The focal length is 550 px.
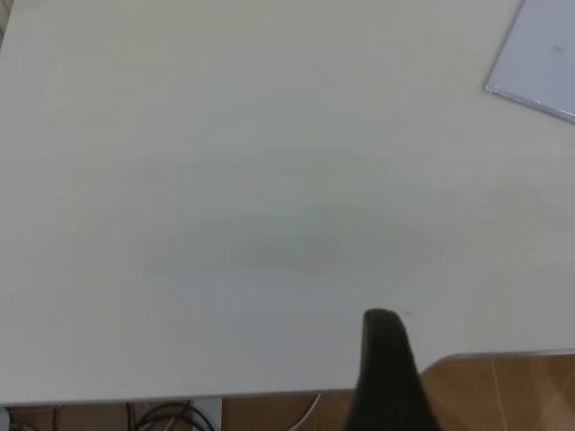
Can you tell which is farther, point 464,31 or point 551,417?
point 551,417

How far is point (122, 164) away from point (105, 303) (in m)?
0.134

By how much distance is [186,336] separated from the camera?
445 millimetres

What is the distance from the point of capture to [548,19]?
0.580 meters

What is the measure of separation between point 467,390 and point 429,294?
0.753 meters

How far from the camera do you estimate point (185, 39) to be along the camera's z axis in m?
0.576

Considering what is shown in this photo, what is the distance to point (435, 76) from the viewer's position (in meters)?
0.551

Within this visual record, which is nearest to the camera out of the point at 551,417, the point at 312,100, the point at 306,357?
the point at 306,357

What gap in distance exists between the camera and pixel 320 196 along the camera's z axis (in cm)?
49.8

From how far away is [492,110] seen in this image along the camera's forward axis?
53.3 centimetres

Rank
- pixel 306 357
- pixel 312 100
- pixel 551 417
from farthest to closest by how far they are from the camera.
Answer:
1. pixel 551 417
2. pixel 312 100
3. pixel 306 357

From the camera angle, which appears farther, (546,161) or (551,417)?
(551,417)

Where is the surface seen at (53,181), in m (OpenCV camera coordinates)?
(-0.219, -0.037, 0.507)

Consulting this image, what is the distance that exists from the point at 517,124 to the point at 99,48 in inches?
16.72

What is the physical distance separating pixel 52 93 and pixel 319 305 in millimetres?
339

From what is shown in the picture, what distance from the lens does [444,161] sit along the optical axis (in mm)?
511

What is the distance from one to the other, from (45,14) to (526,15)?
510 millimetres

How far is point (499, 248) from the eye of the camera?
47.4 centimetres

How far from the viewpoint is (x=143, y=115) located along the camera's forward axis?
1.761 feet

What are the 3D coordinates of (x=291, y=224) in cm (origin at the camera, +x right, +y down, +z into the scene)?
(-0.2, 0.2, 48.6)

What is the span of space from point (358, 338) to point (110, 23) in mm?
570

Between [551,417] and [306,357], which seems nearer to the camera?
[306,357]

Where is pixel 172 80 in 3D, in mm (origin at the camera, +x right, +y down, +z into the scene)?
(-121, -142, 554)
